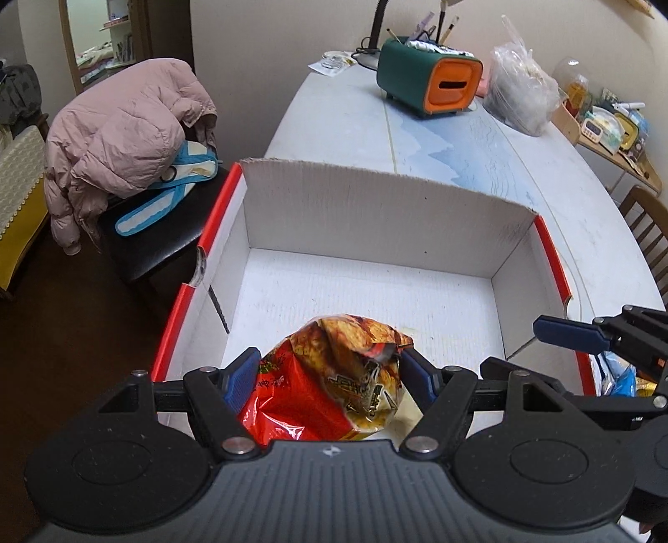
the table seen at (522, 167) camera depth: 497 millimeters.
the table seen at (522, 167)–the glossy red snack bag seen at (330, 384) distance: 582 millimeters.
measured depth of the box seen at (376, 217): 273 millimeters.
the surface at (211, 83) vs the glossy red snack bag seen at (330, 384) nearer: The glossy red snack bag seen at (330, 384).
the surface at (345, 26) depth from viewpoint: 757 millimeters.
